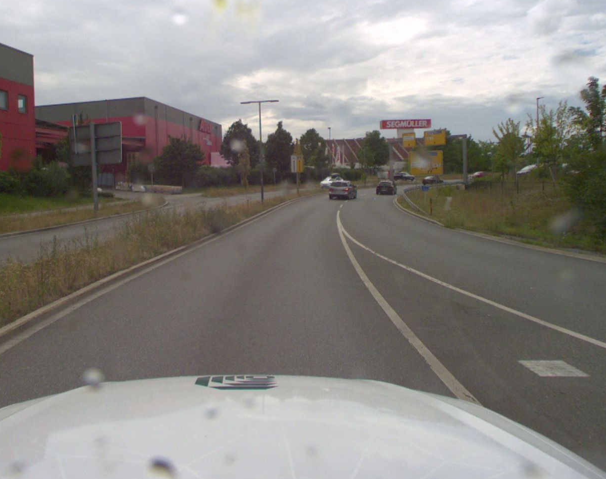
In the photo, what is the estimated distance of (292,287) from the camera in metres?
7.98

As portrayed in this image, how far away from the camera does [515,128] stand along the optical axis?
36.2 m

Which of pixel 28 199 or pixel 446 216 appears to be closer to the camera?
pixel 446 216

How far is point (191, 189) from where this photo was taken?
54.9m

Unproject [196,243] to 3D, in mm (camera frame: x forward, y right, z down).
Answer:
(13272, -3042, 115)

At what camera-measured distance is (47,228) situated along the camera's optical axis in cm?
1747

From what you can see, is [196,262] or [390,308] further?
[196,262]

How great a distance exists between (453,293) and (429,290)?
35cm

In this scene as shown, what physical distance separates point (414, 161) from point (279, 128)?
123ft

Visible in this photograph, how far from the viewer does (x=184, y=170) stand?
53.0 metres

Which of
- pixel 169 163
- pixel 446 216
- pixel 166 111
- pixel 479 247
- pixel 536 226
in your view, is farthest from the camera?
pixel 166 111

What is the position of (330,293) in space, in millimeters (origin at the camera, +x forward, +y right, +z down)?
(7722, 344, 791)

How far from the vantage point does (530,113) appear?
1130 inches

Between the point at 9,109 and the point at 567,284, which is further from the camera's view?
the point at 9,109

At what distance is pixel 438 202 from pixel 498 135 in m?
6.14

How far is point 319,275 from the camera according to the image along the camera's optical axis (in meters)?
9.17

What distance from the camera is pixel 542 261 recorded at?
12334 mm

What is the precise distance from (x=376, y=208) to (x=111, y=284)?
89.0 ft

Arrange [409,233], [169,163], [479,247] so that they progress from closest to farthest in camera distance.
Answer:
[479,247], [409,233], [169,163]

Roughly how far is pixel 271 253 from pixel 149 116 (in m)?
53.4

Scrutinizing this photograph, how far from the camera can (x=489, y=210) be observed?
88.7 feet

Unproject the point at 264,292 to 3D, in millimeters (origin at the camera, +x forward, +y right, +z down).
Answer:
(7647, -648, 793)

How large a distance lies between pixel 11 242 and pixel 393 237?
1232cm
